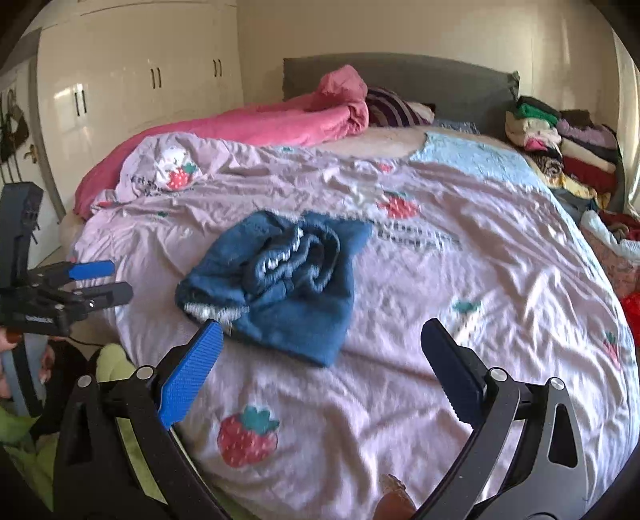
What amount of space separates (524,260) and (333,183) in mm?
397

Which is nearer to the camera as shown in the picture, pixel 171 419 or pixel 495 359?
pixel 171 419

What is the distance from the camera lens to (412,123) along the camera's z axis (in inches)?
52.47

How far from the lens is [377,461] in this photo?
0.134 meters

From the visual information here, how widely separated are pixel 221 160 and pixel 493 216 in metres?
0.682

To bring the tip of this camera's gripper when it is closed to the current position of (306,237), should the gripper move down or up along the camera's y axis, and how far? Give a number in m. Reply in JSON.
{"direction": "up", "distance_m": 0.055}

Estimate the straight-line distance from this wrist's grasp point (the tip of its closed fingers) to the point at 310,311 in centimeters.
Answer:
10.6

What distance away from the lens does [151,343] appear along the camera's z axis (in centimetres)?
23.8

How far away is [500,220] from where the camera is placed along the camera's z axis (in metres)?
0.353

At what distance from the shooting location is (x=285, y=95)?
2.083 metres

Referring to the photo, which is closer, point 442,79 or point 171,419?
point 171,419

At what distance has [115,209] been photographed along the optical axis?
49.8 centimetres

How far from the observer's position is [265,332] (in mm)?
213

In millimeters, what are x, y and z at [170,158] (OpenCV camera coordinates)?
(-432, -280, 578)

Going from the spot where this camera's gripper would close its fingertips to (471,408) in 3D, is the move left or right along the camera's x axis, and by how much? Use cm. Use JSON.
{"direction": "right", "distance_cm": 4.9}

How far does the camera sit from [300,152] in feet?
2.254

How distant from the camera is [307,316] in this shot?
230mm

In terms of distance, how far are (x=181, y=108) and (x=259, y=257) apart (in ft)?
8.432

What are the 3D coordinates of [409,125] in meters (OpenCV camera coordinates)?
(0.569, -0.822, 1.328)

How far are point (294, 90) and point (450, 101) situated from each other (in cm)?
143.7

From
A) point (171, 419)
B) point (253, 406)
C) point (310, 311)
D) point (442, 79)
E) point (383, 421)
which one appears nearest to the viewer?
point (171, 419)

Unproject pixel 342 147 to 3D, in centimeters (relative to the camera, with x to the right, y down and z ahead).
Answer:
(8.8, -41.3, 87.7)

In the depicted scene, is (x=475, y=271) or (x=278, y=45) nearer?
(x=475, y=271)

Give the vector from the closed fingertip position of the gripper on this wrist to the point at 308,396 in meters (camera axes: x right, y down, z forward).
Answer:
(-0.011, 0.083, 0.054)

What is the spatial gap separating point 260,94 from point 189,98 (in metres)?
0.827

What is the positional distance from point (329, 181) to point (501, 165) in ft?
2.587

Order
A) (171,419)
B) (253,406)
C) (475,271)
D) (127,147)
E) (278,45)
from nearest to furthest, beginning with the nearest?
1. (171,419)
2. (253,406)
3. (475,271)
4. (127,147)
5. (278,45)
